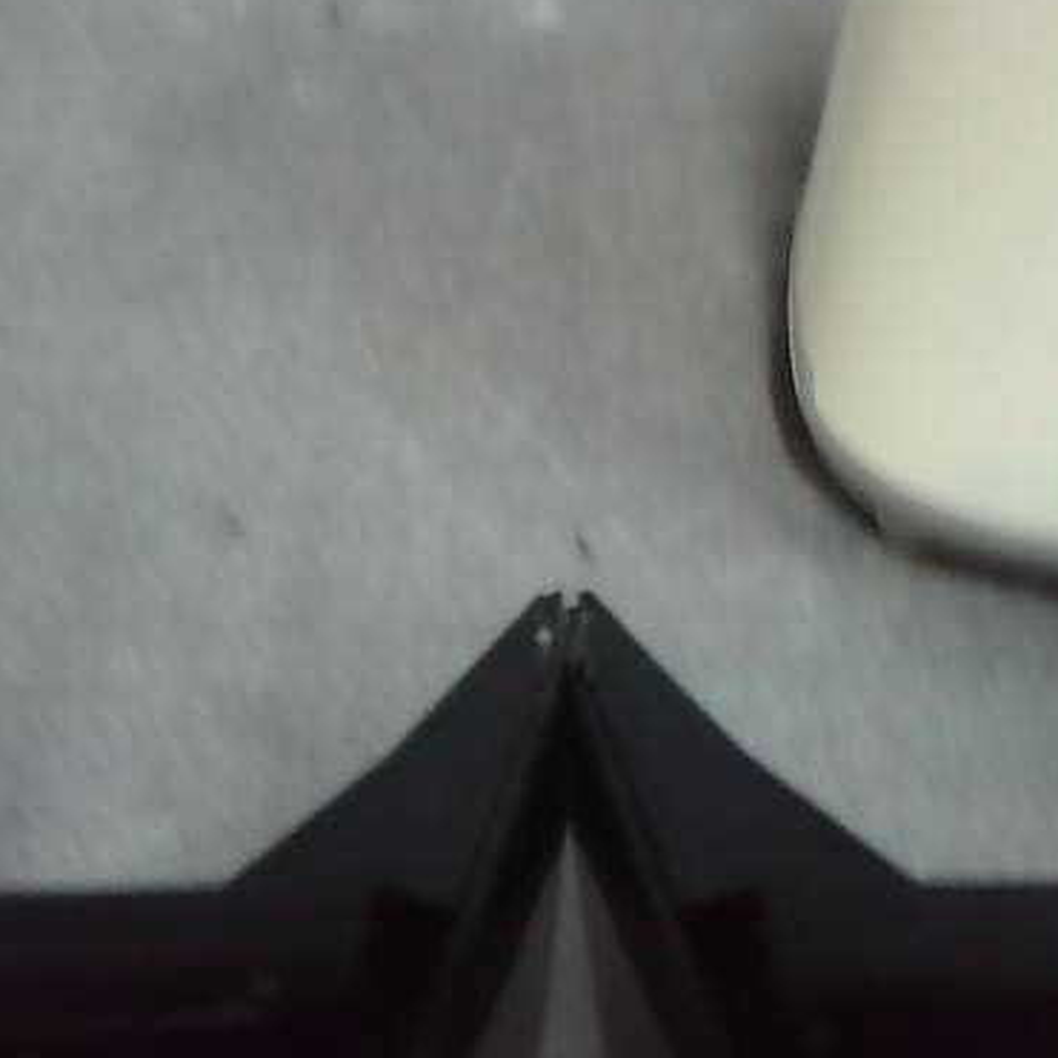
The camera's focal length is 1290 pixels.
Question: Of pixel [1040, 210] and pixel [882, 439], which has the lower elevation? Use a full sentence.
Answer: The one that's lower is pixel [882, 439].

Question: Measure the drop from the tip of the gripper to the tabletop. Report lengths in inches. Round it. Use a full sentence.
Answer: The tool tip's height over the tabletop is 4 inches.

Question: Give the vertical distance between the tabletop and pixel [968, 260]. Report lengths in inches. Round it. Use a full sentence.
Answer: Measured up from the tabletop, pixel [968, 260] is at 3 inches.

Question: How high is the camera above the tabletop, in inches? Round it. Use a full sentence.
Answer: The lens's height over the tabletop is 8 inches.

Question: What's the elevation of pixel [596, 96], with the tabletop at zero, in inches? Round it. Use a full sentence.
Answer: Measured up from the tabletop, pixel [596, 96] is at 0 inches.

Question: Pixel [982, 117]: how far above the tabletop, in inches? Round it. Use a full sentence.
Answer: Pixel [982, 117] is 4 inches above the tabletop.

